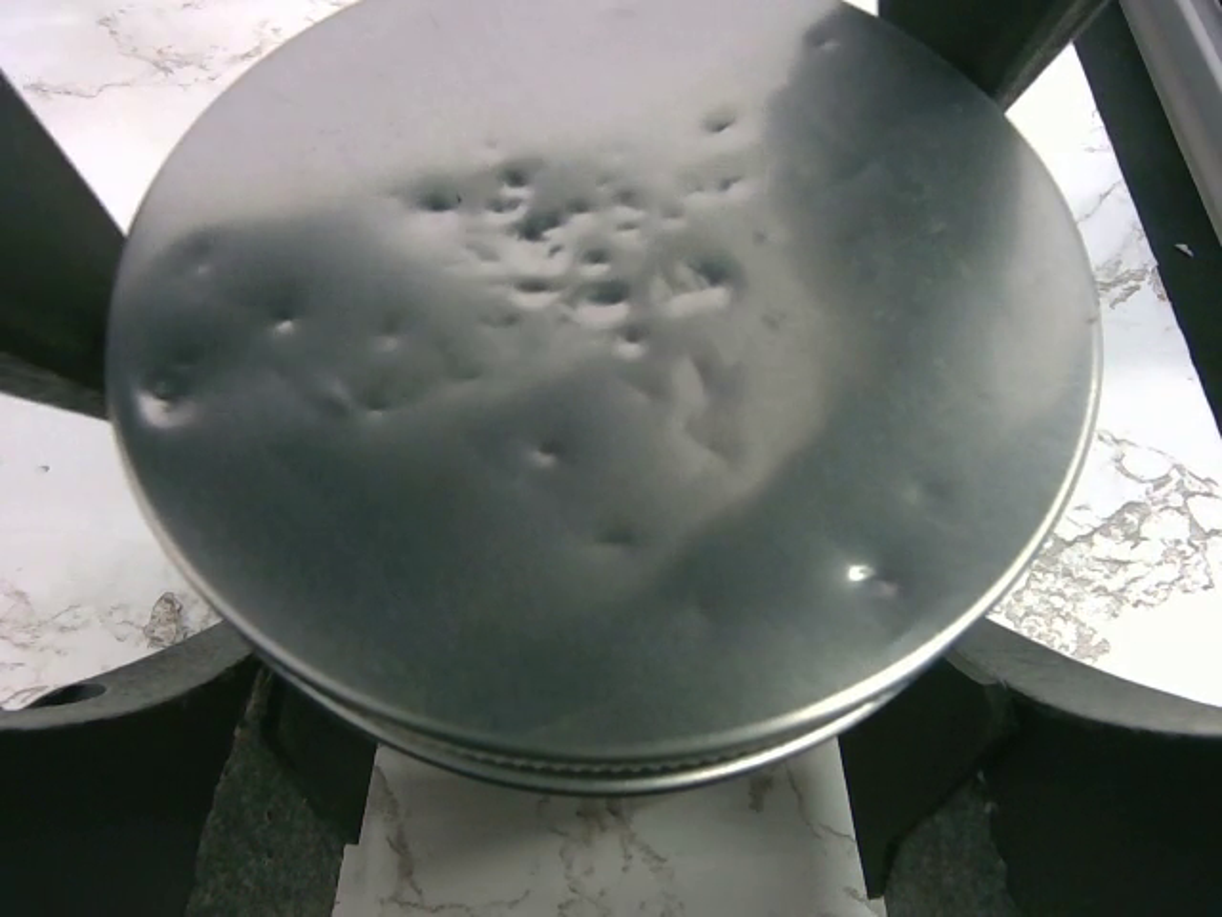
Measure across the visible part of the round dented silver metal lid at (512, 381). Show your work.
Physical span ≈ 8.1 cm
Endpoints: (109, 381), (1095, 381)
Span in the image = 1095 - 109 = 986 px
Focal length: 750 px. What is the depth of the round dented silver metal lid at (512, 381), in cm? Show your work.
Depth = focal length * physical span / span in the image = 750 * 8.1 / 986 = 6.2 cm
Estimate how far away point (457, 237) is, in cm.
6.6
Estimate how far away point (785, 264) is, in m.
0.07
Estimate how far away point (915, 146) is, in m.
0.07
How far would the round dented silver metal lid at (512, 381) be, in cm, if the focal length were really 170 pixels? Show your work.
Depth = focal length * physical span / span in the image = 170 * 8.1 / 986 = 1.4 cm
